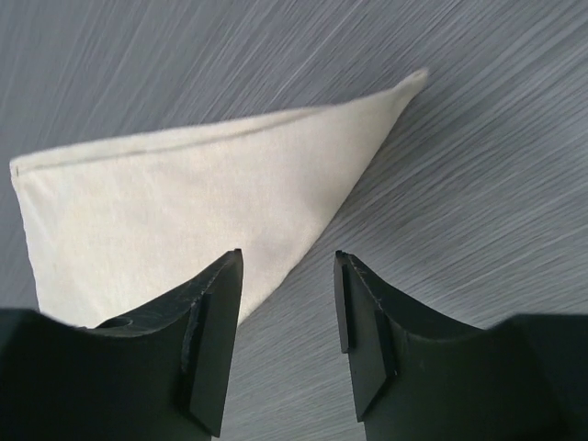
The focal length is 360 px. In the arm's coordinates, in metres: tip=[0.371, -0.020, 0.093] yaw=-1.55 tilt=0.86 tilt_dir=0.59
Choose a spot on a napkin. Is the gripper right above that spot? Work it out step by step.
Napkin: pixel (184, 193)
Spot straight below the gripper: (361, 230)
Offset right in the image ≈ -0.148 m
Offset up in the image ≈ 0.015 m
Image right, in the arm's axes = (cos(yaw), sin(yaw)) = (cos(-1.55), sin(-1.55)) = (0.021, -1.000)
Image up, in the arm's axes = (-sin(yaw), cos(yaw)) = (1.000, 0.021)
Move = offset right * image right + offset up * image up = -0.148 * (0.021, -1.000) + 0.015 * (1.000, 0.021) = (0.012, 0.148) m
New position = tip + move = (0.371, -0.020) + (0.012, 0.148) = (0.383, 0.128) m
Length of the move = sqrt(0.012^2 + 0.148^2) = 0.148 m
Lined up (within 0.02 m)? 0.148 >= 0.02, so no
